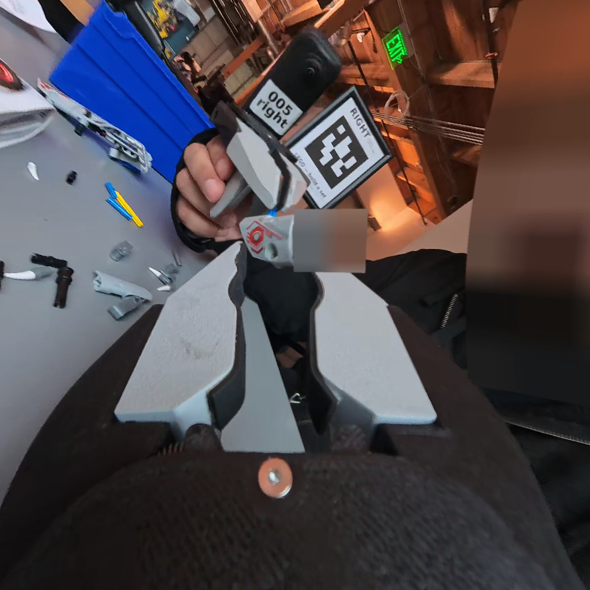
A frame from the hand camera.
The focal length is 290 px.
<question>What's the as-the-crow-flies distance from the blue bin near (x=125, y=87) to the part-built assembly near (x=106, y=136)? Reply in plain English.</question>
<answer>3.3 inches</answer>
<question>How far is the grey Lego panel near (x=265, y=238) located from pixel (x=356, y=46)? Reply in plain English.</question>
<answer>About 244.5 inches apart.</answer>
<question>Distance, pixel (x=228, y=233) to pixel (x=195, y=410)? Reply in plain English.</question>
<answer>I'd say 9.7 inches.</answer>
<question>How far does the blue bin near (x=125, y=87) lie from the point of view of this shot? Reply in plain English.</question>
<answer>That's 12.3 inches.</answer>
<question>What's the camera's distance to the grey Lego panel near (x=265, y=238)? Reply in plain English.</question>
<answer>The camera is 5.4 inches from the grey Lego panel near (x=265, y=238).</answer>
